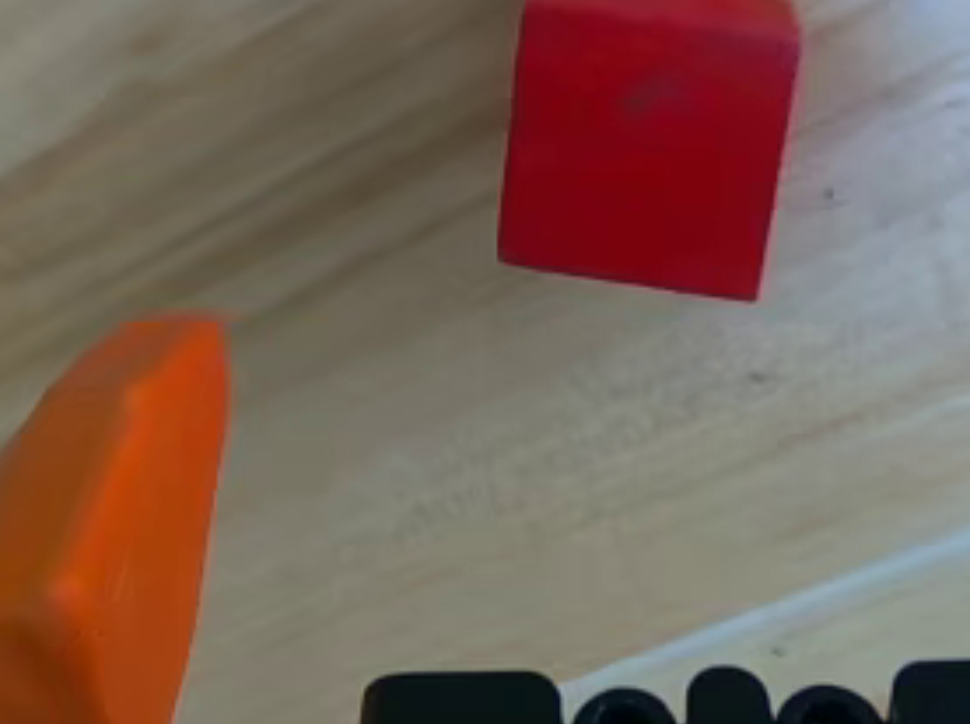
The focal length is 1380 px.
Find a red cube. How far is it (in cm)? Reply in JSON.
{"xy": [649, 127], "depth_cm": 19.7}
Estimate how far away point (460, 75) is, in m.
0.24
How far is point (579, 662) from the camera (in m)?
0.28
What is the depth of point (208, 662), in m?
0.29
